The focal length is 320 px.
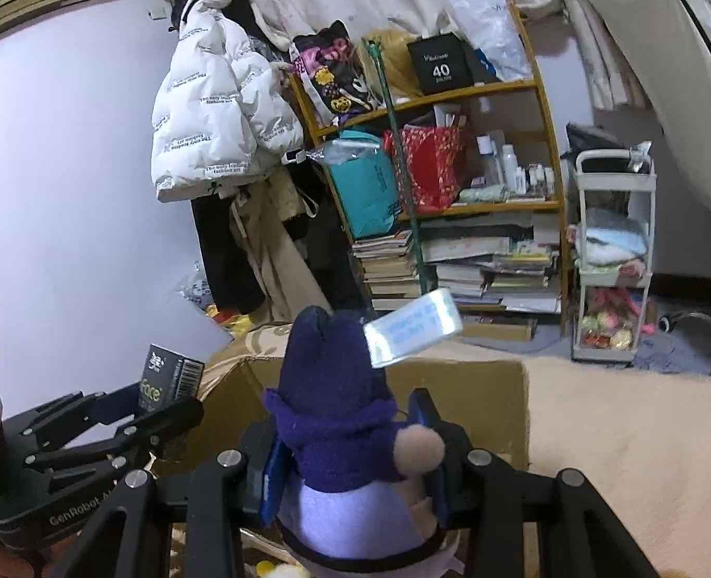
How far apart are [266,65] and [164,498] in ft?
3.51

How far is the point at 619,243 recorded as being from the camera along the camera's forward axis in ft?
1.83

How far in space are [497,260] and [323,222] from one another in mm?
623

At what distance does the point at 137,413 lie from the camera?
16.4 centimetres

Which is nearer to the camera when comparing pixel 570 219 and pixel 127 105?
pixel 570 219

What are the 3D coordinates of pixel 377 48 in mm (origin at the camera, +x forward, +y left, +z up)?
(718, -64, 679)

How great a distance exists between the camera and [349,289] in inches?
48.12

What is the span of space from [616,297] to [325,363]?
1.08 m

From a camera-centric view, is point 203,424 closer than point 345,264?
Yes

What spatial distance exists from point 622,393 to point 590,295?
2.337ft

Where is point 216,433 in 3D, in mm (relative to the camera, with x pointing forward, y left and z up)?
(245, 123, -125)

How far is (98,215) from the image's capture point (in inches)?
34.76

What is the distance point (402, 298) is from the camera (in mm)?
1085

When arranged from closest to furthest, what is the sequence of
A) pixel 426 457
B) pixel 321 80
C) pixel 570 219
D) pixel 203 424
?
pixel 426 457 < pixel 203 424 < pixel 570 219 < pixel 321 80

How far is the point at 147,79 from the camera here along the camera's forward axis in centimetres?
94.9

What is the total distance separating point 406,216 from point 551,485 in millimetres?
923

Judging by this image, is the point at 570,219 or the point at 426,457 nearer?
the point at 426,457

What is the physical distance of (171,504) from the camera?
6.0 cm

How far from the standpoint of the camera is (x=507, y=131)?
0.85 meters

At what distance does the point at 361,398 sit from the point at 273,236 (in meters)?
1.06

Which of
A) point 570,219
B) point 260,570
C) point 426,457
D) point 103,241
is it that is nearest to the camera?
point 426,457

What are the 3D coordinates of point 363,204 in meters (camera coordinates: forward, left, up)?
(0.936, -0.023, 0.252)

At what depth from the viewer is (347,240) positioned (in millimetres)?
1149
